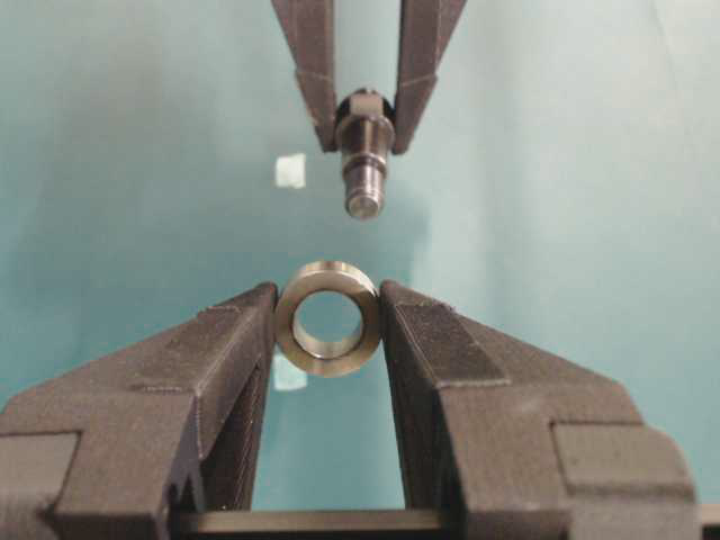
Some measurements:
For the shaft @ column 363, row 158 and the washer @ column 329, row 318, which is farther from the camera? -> the washer
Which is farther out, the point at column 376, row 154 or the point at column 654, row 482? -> the point at column 376, row 154
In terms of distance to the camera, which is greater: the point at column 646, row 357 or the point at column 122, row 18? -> the point at column 122, row 18
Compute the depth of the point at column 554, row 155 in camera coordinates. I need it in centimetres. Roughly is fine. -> 28cm
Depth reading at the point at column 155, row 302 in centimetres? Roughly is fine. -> 24cm
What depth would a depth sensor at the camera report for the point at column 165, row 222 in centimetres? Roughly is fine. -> 25cm
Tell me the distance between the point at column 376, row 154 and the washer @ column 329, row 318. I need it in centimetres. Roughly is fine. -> 10cm
